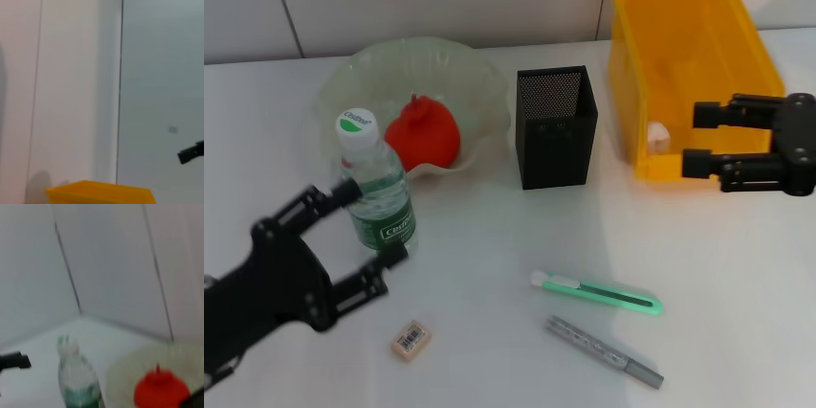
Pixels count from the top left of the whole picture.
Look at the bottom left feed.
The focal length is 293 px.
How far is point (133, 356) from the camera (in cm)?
59.1
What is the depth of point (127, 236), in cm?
71.0
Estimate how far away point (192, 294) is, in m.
0.607
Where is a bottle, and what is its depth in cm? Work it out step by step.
Position in the image: (78, 384)
Endpoints: (58, 377), (93, 369)
Size in the image = sqrt((93 - 58)**2 + (377 - 369)**2) = 36 px
True size ~ 5.6 cm
Distance from the camera = focal length * true size / size in the image = 293 * 5.6 / 36 = 45.6 cm
